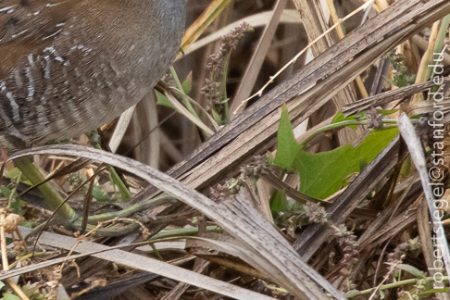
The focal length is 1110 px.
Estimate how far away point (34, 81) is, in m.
0.46
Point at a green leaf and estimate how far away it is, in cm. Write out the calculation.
Position in the image: (338, 164)
Edge pixels: (300, 184), (396, 132)
Size in pixels = √((396 − 300)² + (184 − 132)²) = 109 px
True size ≈ 4.3 cm
Depth = focal length × true size / size in pixels = 1110 × 4.3 / 109 = 43.8 cm
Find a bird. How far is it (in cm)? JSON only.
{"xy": [40, 28], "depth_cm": 47.1}
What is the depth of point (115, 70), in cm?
46.9
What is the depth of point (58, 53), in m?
0.47
